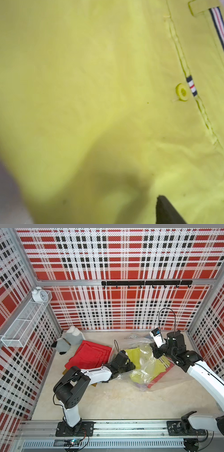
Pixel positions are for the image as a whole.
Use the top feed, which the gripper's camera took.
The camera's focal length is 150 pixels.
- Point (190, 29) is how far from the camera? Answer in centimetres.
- It's roughly 16.7 cm from the lens.
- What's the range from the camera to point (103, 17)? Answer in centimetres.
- About 9.5 cm from the camera.
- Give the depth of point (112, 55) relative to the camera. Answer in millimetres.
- Estimated at 99 mm.
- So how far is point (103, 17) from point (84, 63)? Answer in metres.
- approx 0.033 m
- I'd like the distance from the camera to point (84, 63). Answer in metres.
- It's roughly 0.084 m from the lens.
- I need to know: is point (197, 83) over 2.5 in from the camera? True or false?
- true
